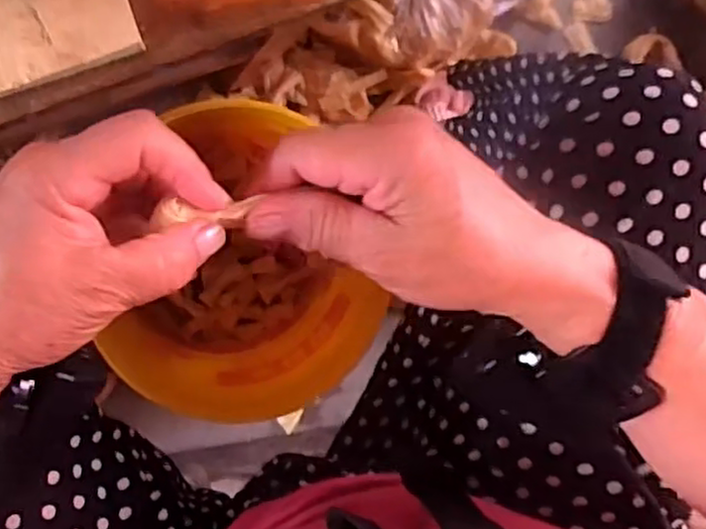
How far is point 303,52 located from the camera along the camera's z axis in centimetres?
76.4

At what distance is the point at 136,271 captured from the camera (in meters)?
0.245

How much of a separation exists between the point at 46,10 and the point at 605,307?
277mm

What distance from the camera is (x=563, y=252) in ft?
0.933

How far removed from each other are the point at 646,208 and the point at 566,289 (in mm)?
123

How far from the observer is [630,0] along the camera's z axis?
0.888m

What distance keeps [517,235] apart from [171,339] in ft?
1.677

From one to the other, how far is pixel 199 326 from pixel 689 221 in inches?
18.23

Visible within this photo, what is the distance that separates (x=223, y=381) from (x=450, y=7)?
43.9cm

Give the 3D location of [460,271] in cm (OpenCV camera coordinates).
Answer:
(3.7, 0.3, 27.1)

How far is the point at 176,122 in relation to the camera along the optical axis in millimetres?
531

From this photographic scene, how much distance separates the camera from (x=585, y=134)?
0.387 meters

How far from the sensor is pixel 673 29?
0.905 m

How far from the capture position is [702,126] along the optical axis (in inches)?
15.05

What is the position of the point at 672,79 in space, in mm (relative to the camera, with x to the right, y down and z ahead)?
(156, -93, 392)

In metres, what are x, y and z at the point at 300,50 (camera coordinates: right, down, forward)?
(-0.060, -0.227, 0.763)

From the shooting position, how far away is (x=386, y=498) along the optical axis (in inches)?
14.38

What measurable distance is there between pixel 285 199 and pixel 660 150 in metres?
0.203
